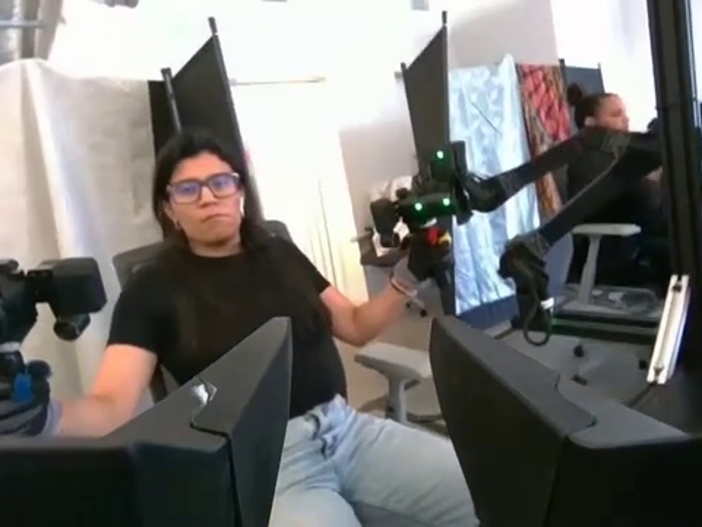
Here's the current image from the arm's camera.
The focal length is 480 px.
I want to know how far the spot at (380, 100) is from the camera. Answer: 3.558 m
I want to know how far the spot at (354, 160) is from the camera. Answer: 3.494 m
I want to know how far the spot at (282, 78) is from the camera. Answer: 3.267 m
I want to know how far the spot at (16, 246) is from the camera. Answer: 1.632 m
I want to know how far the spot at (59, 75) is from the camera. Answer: 1.685 m
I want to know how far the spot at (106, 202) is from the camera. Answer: 1.797 m
